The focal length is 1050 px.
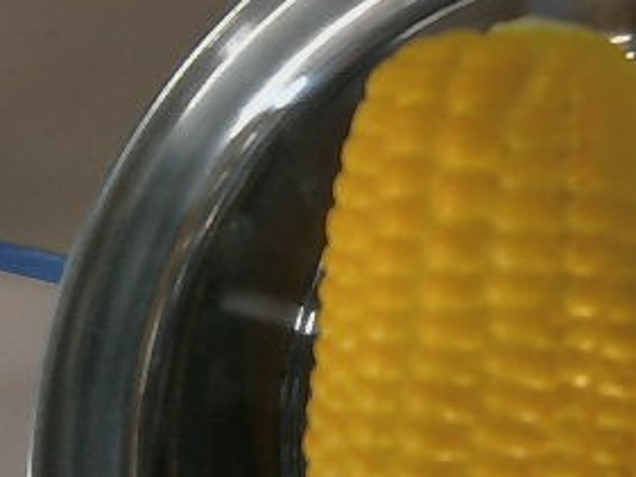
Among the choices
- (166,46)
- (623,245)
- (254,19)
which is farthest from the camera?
(166,46)

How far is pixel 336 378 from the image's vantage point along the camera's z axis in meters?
0.130

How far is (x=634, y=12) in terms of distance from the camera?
0.225 metres

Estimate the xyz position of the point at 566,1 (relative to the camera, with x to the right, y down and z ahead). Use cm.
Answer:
(5.3, -5.1, 22.1)

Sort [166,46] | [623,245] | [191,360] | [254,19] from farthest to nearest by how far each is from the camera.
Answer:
1. [166,46]
2. [191,360]
3. [254,19]
4. [623,245]

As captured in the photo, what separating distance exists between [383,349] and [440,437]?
0.013 metres

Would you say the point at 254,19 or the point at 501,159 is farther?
the point at 254,19

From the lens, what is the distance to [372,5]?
21.2cm

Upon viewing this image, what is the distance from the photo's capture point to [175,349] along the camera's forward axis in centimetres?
23.5

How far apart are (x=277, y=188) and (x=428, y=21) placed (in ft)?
0.169

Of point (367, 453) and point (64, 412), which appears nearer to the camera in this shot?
point (367, 453)

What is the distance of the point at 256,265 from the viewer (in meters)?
0.248

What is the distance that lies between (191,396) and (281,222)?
4.5 centimetres

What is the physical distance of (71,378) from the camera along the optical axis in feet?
0.743

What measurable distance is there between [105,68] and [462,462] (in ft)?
0.982

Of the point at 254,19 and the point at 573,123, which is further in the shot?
the point at 254,19

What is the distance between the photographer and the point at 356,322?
0.128 metres

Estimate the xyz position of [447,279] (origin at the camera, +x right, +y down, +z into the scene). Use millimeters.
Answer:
(15, 5, 121)

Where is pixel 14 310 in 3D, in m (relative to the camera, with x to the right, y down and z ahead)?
(-0.111, 0.026, 0.393)

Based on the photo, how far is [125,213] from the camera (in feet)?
0.738

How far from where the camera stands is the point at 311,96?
225 mm

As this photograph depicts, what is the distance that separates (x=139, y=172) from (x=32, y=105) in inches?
7.60
